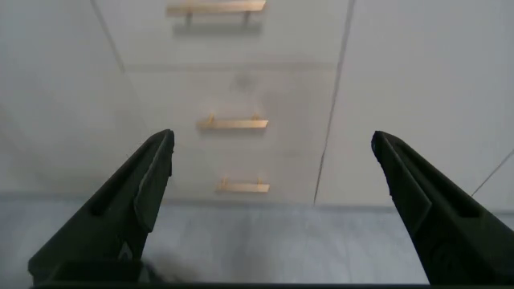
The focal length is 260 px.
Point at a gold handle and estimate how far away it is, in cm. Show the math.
Pixel: (226, 187)
Opposite edges: (219, 184), (269, 186)
Size in the image = sqrt((269 - 219)^2 + (186 - 184)^2) = 50 px
True size: about 14.2 cm
Distance from the camera = focal length * true size / size in the image = 260 * 14.2 / 50 = 73.8 cm
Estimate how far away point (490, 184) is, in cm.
66.9
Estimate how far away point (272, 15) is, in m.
0.400
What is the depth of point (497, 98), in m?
0.479
